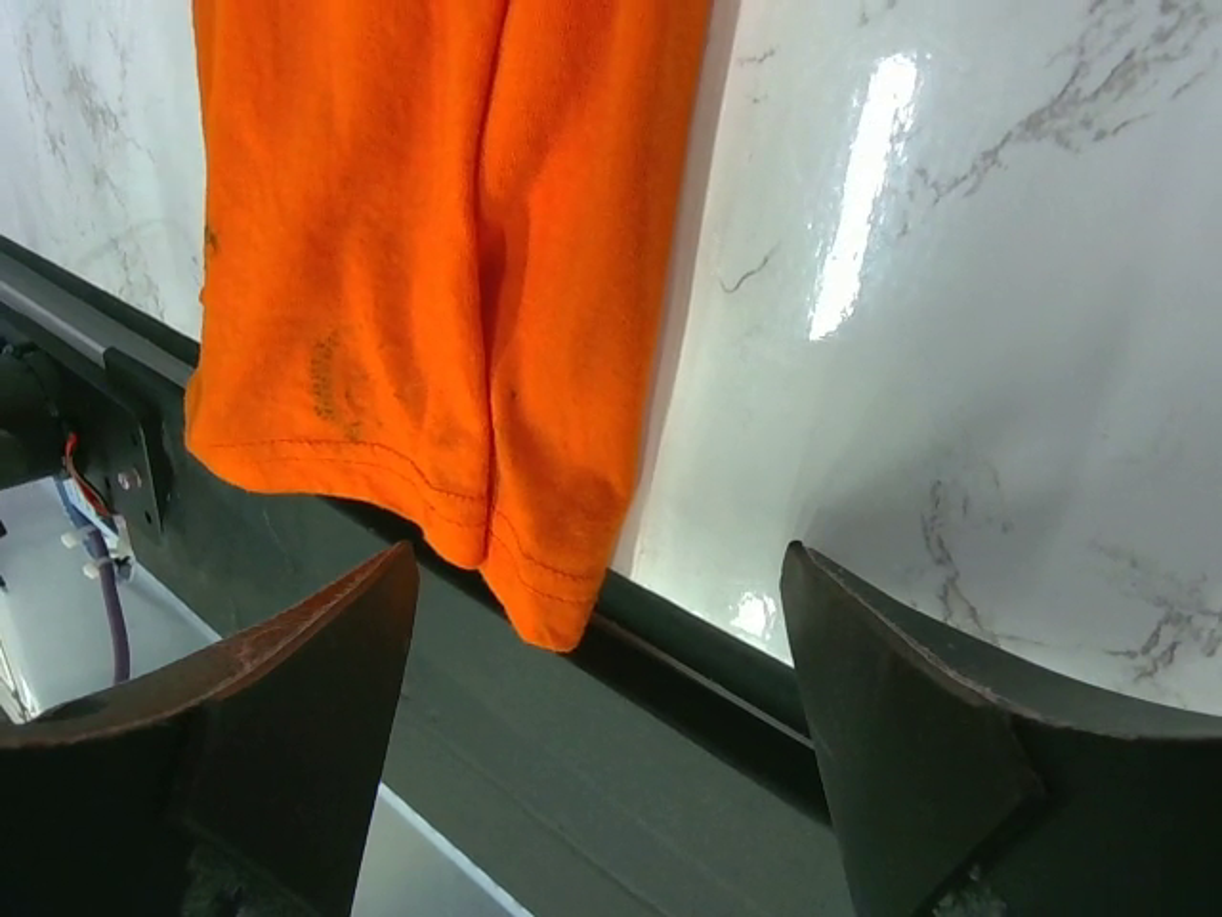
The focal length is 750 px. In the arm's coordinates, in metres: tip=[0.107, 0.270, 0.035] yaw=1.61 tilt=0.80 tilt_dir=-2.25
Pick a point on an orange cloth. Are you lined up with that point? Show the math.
Orange cloth: at (443, 176)
Spot straight below the gripper: (669, 519)
Gap right in the picture ≈ -0.047 m
Gap up in the picture ≈ 0.073 m
Picture right, in the arm's axes = (cos(yaw), sin(yaw)) = (cos(1.61), sin(1.61)) = (-0.039, 0.999)
Picture up, in the arm's axes = (-sin(yaw), cos(yaw)) = (-0.999, -0.039)
Move = gap right × picture right + gap up × picture up = -0.047 × (-0.039, 0.999) + 0.073 × (-0.999, -0.039) = (-0.071, -0.050) m
Goal = tip + move = (0.107, 0.270) + (-0.071, -0.050) = (0.036, 0.220) m
Length of the move = √((-0.071)² + (-0.050)²) = 0.087 m
Lined up (within 0.02 m)? 0.087 ≥ 0.02, so no
